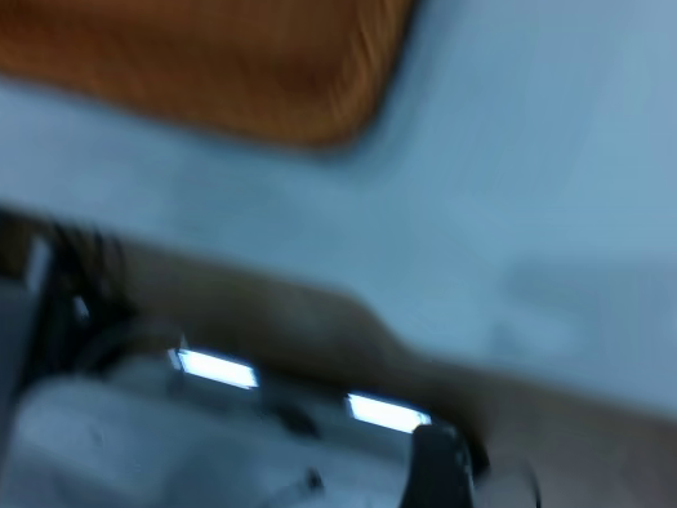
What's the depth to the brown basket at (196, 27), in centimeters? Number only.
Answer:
52.6
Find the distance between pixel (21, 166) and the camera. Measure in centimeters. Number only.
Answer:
55.4
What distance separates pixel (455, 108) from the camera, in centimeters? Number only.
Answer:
49.8
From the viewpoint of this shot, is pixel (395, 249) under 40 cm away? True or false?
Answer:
False
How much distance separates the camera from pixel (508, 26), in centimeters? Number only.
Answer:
49.0
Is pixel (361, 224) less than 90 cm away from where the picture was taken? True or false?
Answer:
True
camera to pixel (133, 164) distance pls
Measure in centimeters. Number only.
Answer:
53.8
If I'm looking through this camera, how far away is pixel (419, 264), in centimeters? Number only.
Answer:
50.1
